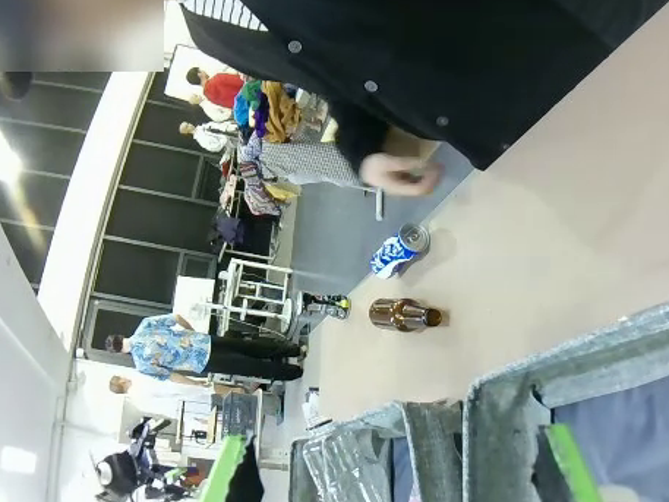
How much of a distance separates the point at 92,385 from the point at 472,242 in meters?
5.764

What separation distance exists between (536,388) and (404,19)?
0.406 m

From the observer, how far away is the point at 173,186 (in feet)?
21.327

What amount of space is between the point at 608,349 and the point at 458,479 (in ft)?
0.877

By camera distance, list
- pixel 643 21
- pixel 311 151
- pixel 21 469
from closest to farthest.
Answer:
pixel 643 21 → pixel 311 151 → pixel 21 469

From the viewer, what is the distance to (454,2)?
496 millimetres

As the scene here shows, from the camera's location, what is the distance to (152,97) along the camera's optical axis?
655.4 cm

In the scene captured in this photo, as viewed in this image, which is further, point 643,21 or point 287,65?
point 287,65

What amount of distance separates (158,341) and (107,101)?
3.310 meters

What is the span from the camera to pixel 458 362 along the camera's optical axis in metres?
0.684

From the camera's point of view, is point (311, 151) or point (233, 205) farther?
point (233, 205)

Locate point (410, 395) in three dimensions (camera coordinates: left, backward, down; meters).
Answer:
(-0.118, -0.803, 0.228)

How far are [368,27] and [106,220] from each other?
6.204m

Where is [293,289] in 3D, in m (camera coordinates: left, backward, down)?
(0.454, -5.785, 0.415)

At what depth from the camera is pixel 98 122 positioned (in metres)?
5.903

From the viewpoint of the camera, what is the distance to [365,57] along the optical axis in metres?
0.575

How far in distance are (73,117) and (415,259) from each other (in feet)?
19.493

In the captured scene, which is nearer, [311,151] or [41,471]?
[311,151]

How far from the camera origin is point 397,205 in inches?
130.91

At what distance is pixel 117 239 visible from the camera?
611.4 centimetres

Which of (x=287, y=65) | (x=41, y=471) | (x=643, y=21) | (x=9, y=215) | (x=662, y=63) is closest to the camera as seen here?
(x=662, y=63)

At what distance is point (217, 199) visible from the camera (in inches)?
264.62

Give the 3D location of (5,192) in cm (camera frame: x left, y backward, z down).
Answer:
(372.6, -515.6, -71.1)
